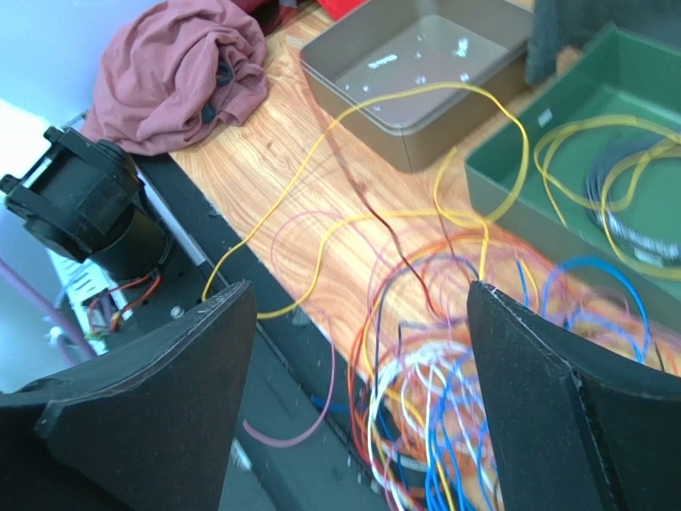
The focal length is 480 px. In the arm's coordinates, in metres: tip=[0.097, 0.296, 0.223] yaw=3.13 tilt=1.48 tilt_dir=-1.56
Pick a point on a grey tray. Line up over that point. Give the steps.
Grey tray: pixel (416, 144)
Going straight down, the gripper lands at: (441, 437)
Gap right in the picture ≈ 0.003 m
Gap up in the picture ≈ 0.238 m
Picture right, in the arm's axes = (cos(yaw), sin(yaw)) = (cos(3.13), sin(3.13)) = (-1.000, 0.012)
Picture up, in the arm's axes = (-sin(yaw), cos(yaw)) = (-0.012, -1.000)
Move = gap right × picture right + gap up × picture up = 0.003 × (-1.000, 0.012) + 0.238 × (-0.012, -1.000) = (-0.006, -0.238) m
Goal = tip + move = (0.097, 0.296) + (-0.006, -0.238) = (0.091, 0.058) m
Distance to move = √((-0.006)² + (-0.238)²) = 0.238 m
Lined up to begin with (within 0.02 m)? 0.238 ≥ 0.02, so no
